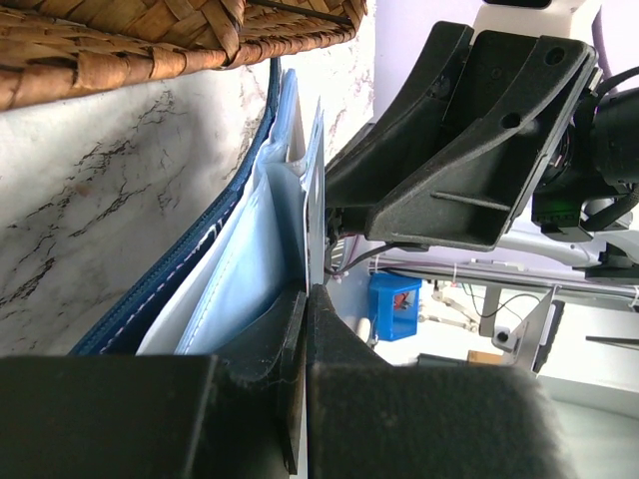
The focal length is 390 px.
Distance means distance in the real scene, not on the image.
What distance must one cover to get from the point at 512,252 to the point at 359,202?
0.69m

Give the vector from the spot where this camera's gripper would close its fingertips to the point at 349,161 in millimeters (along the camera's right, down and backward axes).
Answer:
(20, -59, -41)

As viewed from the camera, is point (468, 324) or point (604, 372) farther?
point (604, 372)

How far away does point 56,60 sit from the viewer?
0.06 m

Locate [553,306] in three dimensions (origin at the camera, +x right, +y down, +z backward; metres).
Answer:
(0.428, 0.116, -0.717)

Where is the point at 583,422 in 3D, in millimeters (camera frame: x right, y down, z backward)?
(1731, 1180, -2558)

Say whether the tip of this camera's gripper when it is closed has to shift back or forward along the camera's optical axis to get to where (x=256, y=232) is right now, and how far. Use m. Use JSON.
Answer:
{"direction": "back", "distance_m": 0.042}

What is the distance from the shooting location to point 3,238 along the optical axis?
0.12 m

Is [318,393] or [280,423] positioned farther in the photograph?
[280,423]

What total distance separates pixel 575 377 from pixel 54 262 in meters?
3.19

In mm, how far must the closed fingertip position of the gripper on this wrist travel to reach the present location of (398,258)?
729

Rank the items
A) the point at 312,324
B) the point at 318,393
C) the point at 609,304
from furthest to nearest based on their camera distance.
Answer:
the point at 609,304 > the point at 312,324 > the point at 318,393

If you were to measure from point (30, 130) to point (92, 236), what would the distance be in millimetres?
44

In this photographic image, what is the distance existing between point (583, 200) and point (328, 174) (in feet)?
0.66

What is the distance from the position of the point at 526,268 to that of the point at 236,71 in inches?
28.85

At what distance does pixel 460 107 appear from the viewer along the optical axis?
21.0 cm

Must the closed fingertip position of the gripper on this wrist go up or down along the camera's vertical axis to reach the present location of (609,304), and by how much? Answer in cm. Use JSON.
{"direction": "down", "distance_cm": 9.2}

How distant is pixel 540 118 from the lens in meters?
0.18

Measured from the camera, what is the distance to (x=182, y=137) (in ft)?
0.67

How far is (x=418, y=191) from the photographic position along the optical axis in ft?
0.56

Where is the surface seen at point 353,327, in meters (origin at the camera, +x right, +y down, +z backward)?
(0.061, 0.161, -0.756)

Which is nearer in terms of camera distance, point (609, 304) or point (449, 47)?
point (449, 47)

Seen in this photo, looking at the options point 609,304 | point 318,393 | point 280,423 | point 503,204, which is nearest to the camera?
point 318,393

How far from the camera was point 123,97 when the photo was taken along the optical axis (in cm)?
16.2

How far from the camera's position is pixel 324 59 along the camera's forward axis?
1.356 ft

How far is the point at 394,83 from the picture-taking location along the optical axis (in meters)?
0.70

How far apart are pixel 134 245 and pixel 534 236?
0.44 metres
